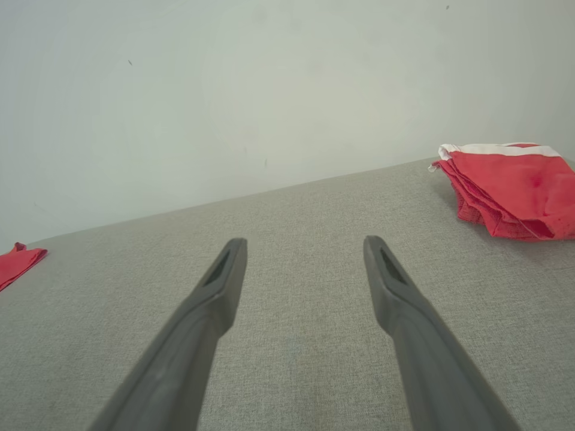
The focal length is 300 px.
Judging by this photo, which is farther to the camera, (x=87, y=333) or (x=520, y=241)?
(x=87, y=333)

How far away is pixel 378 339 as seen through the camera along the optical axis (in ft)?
0.685

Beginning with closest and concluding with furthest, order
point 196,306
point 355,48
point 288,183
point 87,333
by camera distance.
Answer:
point 196,306, point 87,333, point 355,48, point 288,183

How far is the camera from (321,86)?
566 millimetres

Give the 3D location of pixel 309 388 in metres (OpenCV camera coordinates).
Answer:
(0.016, 0.122, 0.195)

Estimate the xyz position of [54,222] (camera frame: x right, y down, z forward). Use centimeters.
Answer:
(-59.5, 2.0, 78.2)

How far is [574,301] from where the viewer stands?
0.611 feet

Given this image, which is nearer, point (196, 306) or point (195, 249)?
point (196, 306)

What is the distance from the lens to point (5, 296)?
41.5cm

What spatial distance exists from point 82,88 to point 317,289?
645mm

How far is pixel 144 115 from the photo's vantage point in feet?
2.067

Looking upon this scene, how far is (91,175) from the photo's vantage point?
0.705 m

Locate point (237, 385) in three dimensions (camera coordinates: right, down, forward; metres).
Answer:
(-0.038, 0.128, 0.211)

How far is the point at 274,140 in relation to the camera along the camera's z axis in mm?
624

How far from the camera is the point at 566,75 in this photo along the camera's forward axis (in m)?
0.497

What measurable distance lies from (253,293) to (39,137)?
689mm

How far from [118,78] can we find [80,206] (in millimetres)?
336

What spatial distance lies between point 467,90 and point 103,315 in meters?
0.677

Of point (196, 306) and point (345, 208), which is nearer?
point (196, 306)

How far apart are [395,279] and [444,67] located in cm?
58.6

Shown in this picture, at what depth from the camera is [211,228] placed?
423 millimetres

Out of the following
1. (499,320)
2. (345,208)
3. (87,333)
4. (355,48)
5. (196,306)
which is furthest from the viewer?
(355,48)

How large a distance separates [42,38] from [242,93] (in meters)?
0.386
